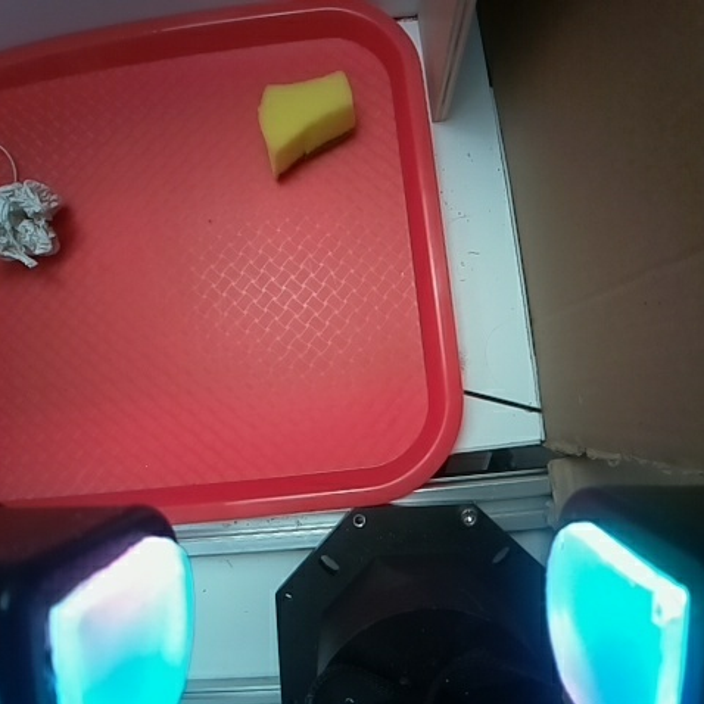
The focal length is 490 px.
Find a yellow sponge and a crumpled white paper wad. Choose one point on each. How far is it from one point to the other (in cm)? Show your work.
Yellow sponge: pixel (304, 122), depth ≈ 26.5 cm
Crumpled white paper wad: pixel (9, 223), depth ≈ 27.6 cm
Difference in the image plane ≈ 18.4 cm
Depth difference = 27.6 - 26.5 = 1.1 cm
Straight-line distance = sqrt(difference in the image plane^2 + depth difference^2) = sqrt(18.4^2 + 1.1^2) = 18.4 cm
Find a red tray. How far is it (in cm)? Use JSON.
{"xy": [420, 368], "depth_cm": 28.7}
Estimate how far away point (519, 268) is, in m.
0.29
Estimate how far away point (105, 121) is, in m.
0.30
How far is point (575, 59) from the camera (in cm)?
20.0
